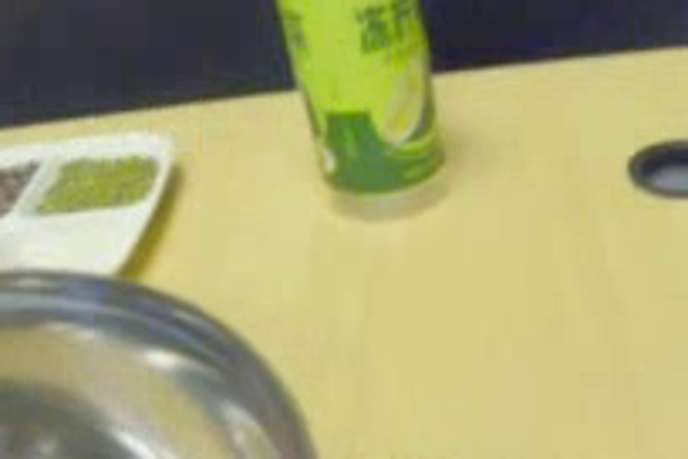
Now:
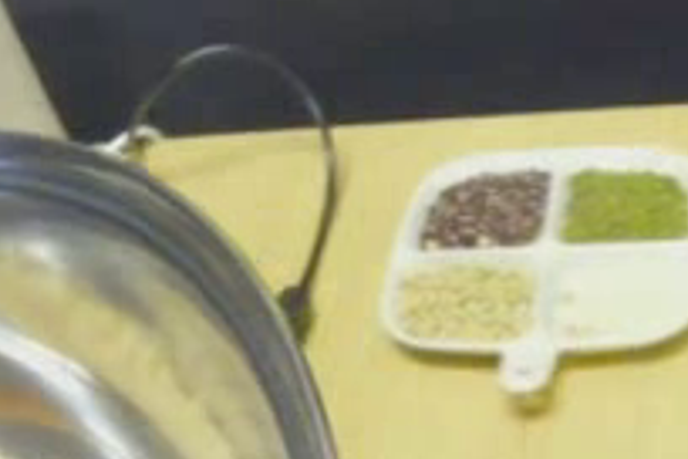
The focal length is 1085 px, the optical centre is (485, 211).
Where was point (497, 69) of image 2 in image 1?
[49, 86]
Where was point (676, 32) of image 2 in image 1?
[224, 45]
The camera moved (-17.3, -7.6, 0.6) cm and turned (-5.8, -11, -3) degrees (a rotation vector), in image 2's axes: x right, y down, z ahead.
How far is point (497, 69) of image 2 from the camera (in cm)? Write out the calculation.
Same point in image 1: (49, 86)
Lens distortion: too large to triangulate
Estimated depth ≈ 80.8 cm
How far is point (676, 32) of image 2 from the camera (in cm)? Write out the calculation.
Same point in image 1: (224, 45)
Lens distortion: too large to triangulate
Estimated depth ≈ 77.3 cm
